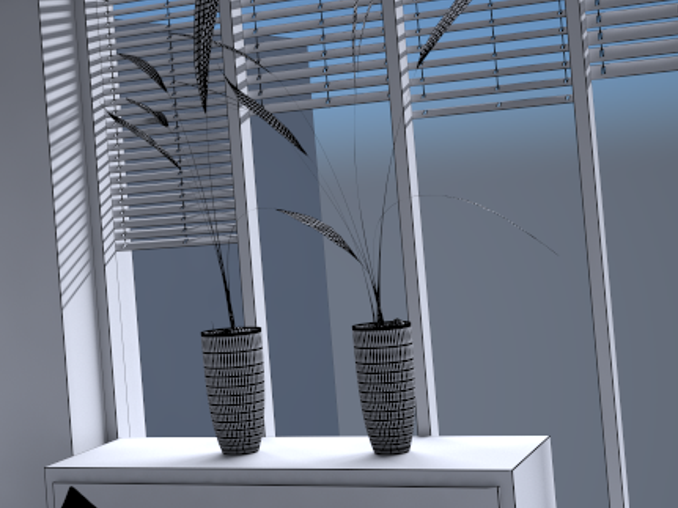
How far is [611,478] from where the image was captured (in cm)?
483

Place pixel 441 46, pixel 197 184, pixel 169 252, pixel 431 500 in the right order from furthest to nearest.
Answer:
pixel 169 252 → pixel 197 184 → pixel 441 46 → pixel 431 500

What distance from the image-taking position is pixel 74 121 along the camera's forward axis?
17.6 feet

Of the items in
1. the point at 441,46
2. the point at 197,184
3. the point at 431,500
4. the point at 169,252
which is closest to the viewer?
the point at 431,500

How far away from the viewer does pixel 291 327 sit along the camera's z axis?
17.4m

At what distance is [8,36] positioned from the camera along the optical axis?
522cm

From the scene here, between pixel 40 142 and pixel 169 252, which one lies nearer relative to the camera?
pixel 40 142

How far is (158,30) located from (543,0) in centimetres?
152

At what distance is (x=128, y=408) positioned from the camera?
5654 mm

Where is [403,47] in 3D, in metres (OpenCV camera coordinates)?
(0.23, -0.75, 5.03)

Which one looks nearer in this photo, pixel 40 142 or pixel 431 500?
pixel 431 500

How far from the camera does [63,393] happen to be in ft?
17.1

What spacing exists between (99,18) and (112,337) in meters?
1.28

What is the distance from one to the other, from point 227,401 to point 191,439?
51 centimetres

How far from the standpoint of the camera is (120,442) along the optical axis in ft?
17.5

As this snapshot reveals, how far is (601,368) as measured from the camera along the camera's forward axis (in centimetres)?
481

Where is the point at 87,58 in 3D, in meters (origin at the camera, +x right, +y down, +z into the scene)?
(-1.00, -0.77, 5.41)

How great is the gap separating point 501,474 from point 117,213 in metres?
2.00

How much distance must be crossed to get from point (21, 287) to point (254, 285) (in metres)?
0.90

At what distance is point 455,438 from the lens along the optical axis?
16.3 feet

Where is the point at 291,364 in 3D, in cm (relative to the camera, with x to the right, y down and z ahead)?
(-60, 136, 1737)

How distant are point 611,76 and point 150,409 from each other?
10.7 m
